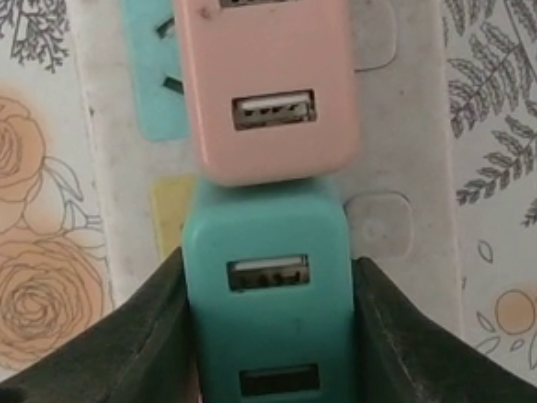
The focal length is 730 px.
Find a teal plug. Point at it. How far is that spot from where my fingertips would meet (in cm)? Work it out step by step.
Where the fingertips would meet: at (278, 268), depth: about 14.9 cm
Teal plug: at (265, 247), depth: about 11.0 cm
Forward = object depth - fingertip depth = 11.0 - 14.9 = -3.9 cm
Right of the fingertips: about -0.1 cm
Down from the fingertips: about -0.8 cm
Total distance = sqrt(forward^2 + right^2 + down^2) = sqrt((-3.9)^2 + (-0.1)^2 + (-0.8)^2) = 4.0 cm
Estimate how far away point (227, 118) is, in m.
0.106
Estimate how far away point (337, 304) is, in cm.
11.2
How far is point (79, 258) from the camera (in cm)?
18.7
